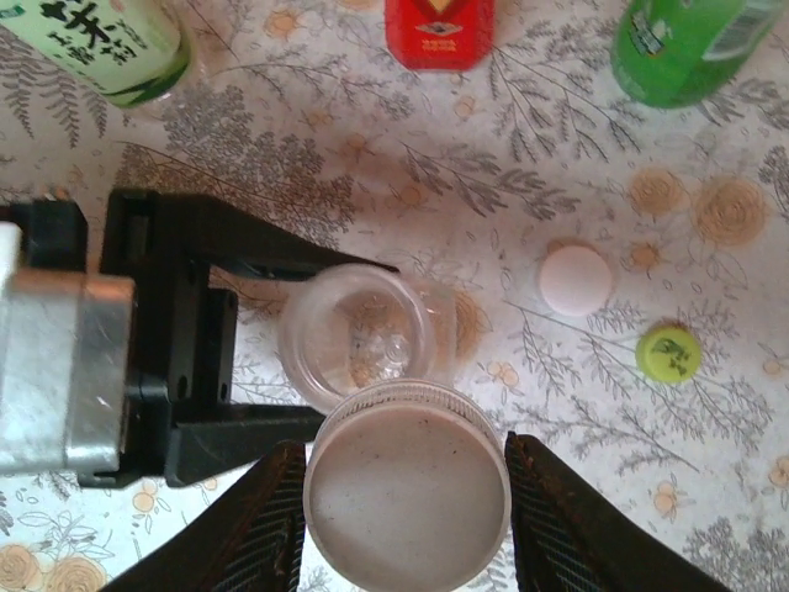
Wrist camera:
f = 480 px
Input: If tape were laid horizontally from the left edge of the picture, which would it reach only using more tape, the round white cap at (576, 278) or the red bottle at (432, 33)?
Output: the round white cap
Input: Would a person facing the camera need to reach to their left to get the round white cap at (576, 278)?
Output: yes
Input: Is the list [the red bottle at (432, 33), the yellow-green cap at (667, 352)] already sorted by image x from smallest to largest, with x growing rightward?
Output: yes
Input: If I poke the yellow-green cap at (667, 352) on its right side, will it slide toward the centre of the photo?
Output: yes
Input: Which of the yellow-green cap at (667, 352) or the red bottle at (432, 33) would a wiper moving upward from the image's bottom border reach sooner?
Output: the yellow-green cap
